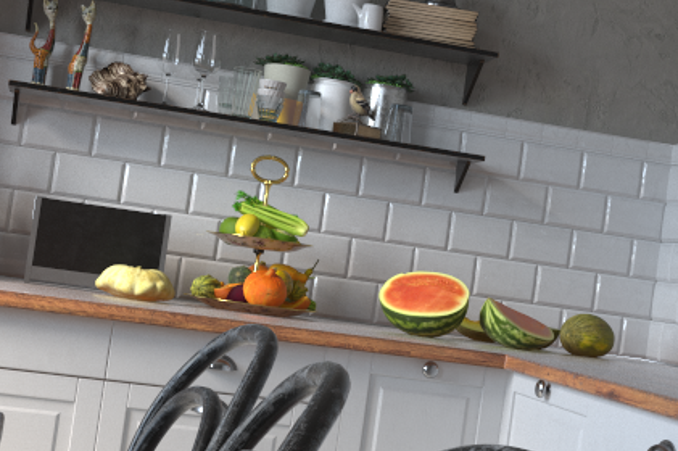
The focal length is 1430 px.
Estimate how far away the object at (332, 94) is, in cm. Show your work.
Opposite edges: (328, 62), (328, 126)
True size ≈ 18.4 cm
Size in pixels = 126 − 62 = 64 px
Depth = focal length × true size / size in pixels = 1430 × 18.4 / 64 = 411.1 cm
